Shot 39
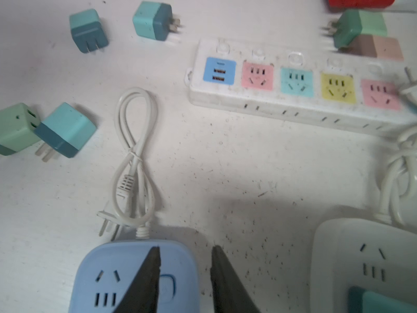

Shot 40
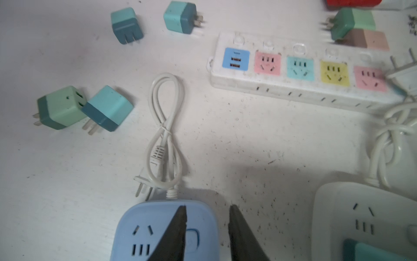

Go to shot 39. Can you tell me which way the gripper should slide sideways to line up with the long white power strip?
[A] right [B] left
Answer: [A] right
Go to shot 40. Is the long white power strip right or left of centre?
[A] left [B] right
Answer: [B] right
